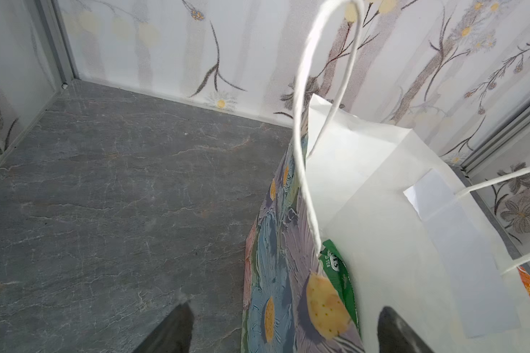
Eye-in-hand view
L/R offset to the green packet seen at <331, 259> = Right by 6.7 cm.
fingertips to the green packet seen at <331, 259> along approach axis = 19.0 cm.
